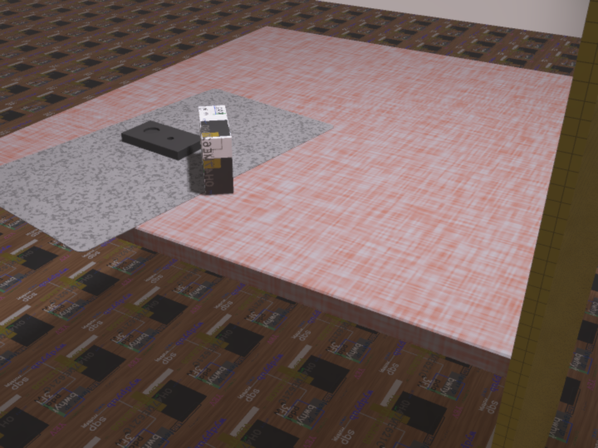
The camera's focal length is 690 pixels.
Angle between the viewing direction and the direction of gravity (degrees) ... 59
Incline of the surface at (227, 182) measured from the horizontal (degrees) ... 90
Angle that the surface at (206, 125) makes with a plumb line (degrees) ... 90
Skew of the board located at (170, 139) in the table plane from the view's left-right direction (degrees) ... 34
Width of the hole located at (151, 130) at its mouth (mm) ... 26
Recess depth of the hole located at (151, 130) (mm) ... 4
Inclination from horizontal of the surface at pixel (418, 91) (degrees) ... 0
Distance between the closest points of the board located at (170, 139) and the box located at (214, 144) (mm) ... 25
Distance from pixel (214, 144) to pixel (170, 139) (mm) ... 182
